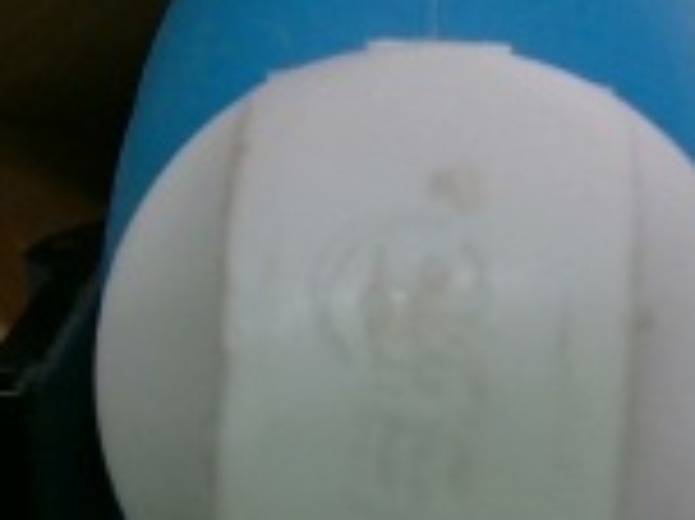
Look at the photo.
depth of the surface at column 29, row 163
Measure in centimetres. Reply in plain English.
I'd say 16.4 cm.
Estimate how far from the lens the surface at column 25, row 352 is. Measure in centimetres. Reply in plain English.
I'd say 8.2 cm.
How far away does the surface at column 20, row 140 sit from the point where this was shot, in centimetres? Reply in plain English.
The depth is 17.0 cm.
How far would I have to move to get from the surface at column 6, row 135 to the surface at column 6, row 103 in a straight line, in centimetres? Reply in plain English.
Best guess: 0.5 cm.
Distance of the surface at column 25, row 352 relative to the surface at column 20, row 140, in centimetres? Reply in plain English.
They're about 9.7 cm apart.
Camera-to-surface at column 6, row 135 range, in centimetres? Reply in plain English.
Depth: 16.5 cm.
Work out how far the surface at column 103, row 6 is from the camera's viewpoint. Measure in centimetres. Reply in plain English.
15.5 cm.
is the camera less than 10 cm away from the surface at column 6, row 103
No.
